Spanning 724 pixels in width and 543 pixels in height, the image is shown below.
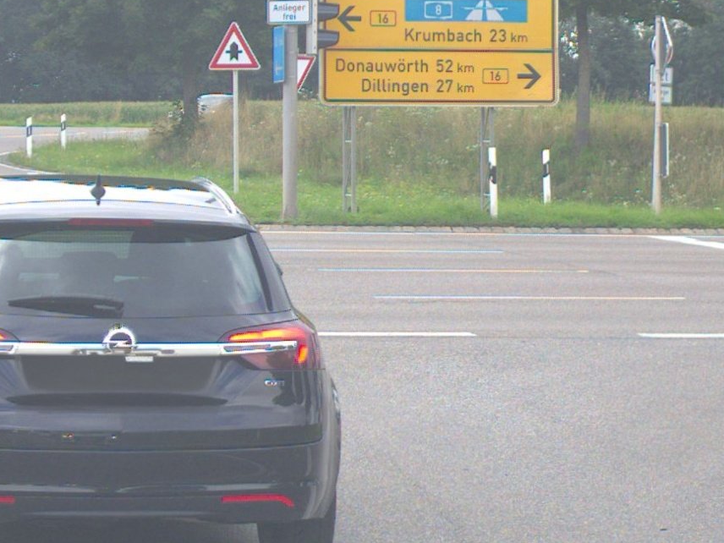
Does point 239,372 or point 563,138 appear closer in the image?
point 239,372

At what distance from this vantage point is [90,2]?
6824 centimetres

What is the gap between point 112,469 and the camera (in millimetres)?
9712

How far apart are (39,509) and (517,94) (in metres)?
31.4

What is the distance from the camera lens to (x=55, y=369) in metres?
9.82

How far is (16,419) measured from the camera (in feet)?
32.1

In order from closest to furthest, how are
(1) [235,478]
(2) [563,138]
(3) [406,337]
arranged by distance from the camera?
1. (1) [235,478]
2. (3) [406,337]
3. (2) [563,138]

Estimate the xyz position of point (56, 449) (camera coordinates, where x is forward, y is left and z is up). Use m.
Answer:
(9.74, 1.03, -0.60)

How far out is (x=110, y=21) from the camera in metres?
68.4

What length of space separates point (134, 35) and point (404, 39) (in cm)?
2948

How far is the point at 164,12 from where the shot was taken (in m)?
67.7

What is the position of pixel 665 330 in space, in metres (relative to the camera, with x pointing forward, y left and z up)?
(23.72, -2.47, -0.48)

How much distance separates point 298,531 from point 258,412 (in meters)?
0.44

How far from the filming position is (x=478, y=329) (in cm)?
2345

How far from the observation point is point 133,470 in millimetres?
9714

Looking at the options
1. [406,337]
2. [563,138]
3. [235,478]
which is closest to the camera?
[235,478]

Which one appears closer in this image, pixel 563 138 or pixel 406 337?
pixel 406 337

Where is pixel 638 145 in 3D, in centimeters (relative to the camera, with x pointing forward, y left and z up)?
(5763, -549, 249)

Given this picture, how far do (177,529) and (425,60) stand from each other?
30781 mm

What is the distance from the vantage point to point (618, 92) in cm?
6682

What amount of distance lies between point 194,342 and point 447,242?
2578 centimetres

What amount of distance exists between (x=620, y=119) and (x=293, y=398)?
49795mm
